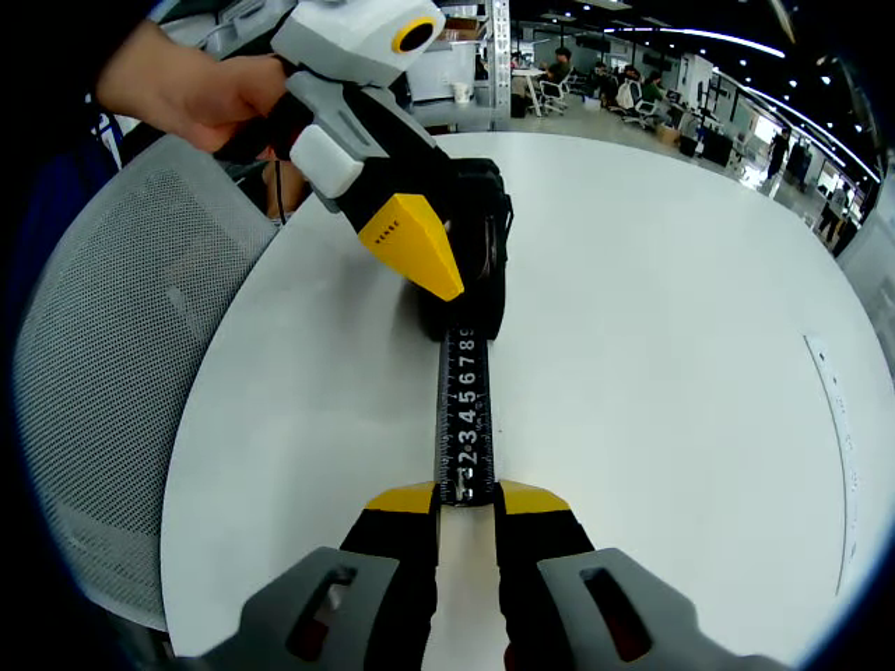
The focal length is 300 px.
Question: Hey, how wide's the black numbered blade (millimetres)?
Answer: 23mm

